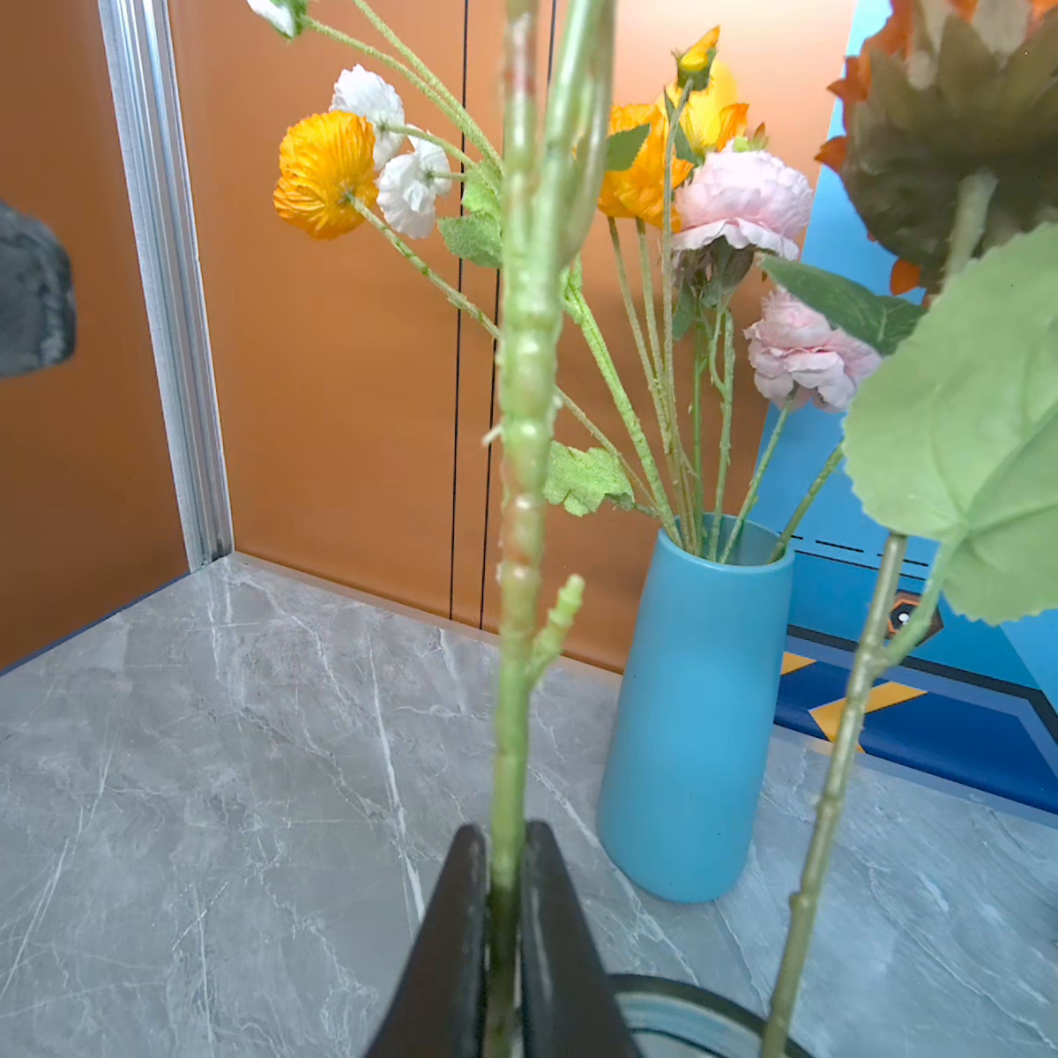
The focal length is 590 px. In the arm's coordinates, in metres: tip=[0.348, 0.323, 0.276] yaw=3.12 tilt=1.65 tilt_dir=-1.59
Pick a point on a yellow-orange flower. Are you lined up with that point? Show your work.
Yellow-orange flower: pixel (330, 141)
Spot straight below the gripper: (494, 850)
Gap right in the image: about -0.083 m
Gap up in the image: about 0.263 m
Image right, in the arm's axes = (cos(yaw), sin(yaw)) = (cos(3.12), sin(3.12)) = (-1.000, 0.022)
Image up, in the arm's axes = (-sin(yaw), cos(yaw)) = (-0.022, -1.000)
Move = gap right * image right + gap up * image up = -0.083 * (-1.000, 0.022) + 0.263 * (-0.022, -1.000) = (0.077, -0.265) m
Goal = tip + move = (0.348, 0.323) + (0.077, -0.265) = (0.425, 0.058) m
Distance to move = sqrt(0.077^2 + (-0.265)^2) = 0.276 m
Lined up (within 0.02 m)? 0.276 >= 0.02, so no
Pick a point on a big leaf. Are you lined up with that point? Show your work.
Big leaf: pixel (1041, 409)
Spot straight below the gripper: (494, 850)
Gap right in the image: about 0.105 m
Gap up in the image: about 0.044 m
Image right, in the arm's axes = (cos(yaw), sin(yaw)) = (cos(3.12), sin(3.12)) = (-1.000, 0.022)
Image up, in the arm's axes = (-sin(yaw), cos(yaw)) = (-0.022, -1.000)
Move = gap right * image right + gap up * image up = 0.105 * (-1.000, 0.022) + 0.044 * (-0.022, -1.000) = (-0.106, -0.042) m
Goal = tip + move = (0.348, 0.323) + (-0.106, -0.042) = (0.242, 0.281) m
Distance to move = sqrt((-0.106)^2 + (-0.042)^2) = 0.114 m
Lined up (within 0.02 m)? 0.114 >= 0.02, so no
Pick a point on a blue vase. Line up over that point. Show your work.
Blue vase: pixel (700, 685)
Spot straight below the gripper: (494, 850)
Gap right in the image: about 0.115 m
Gap up in the image: about 0.191 m
Image right, in the arm's axes = (cos(yaw), sin(yaw)) = (cos(3.12), sin(3.12)) = (-1.000, 0.022)
Image up, in the arm's axes = (-sin(yaw), cos(yaw)) = (-0.022, -1.000)
Move = gap right * image right + gap up * image up = 0.115 * (-1.000, 0.022) + 0.191 * (-0.022, -1.000) = (-0.119, -0.188) m
Goal = tip + move = (0.348, 0.323) + (-0.119, -0.188) = (0.229, 0.135) m
Distance to move = sqrt((-0.119)^2 + (-0.188)^2) = 0.222 m
Lined up to begin with (within 0.02 m)? 0.222 >= 0.02, so no
